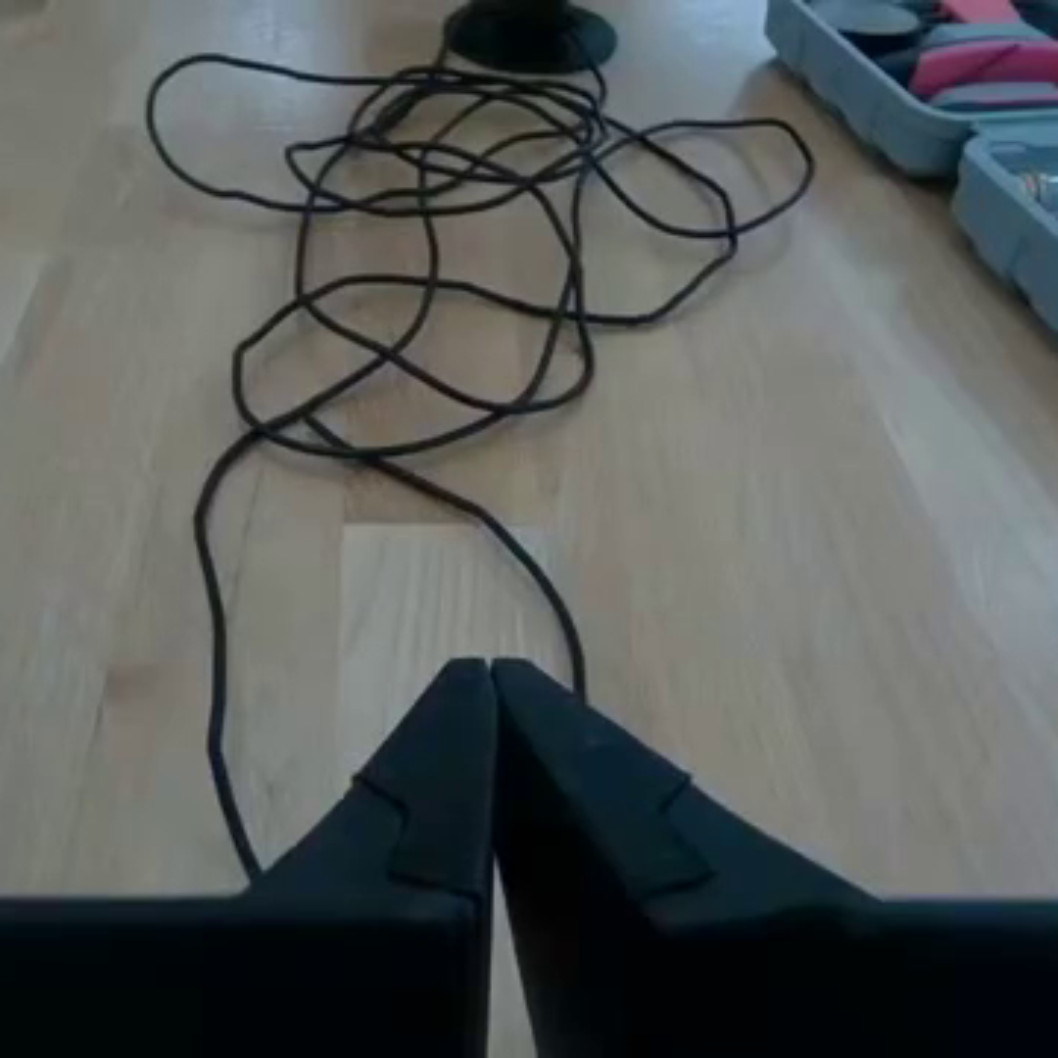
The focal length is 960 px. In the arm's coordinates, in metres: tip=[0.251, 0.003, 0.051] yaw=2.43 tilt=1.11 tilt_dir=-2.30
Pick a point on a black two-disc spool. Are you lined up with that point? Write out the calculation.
Black two-disc spool: pixel (524, 45)
Going straight down, the gripper lands at: (449, 903)
Error right in the image ≈ 0.040 m
Error up in the image ≈ 0.314 m
Image right, in the arm's axes = (cos(yaw), sin(yaw)) = (cos(2.43), sin(2.43)) = (-0.757, 0.653)
Image up, in the arm's axes = (-sin(yaw), cos(yaw)) = (-0.653, -0.757)
Move = error right · image right + error up · image up = 0.040 · (-0.757, 0.653) + 0.314 · (-0.653, -0.757) = (-0.235, -0.212) m
New position = tip + move = (0.251, 0.003) + (-0.235, -0.212) = (0.016, -0.209) m
Length of the move = √((-0.235)² + (-0.212)²) = 0.316 m
Lined up (within 0.02 m)? 0.316 ≥ 0.02, so no
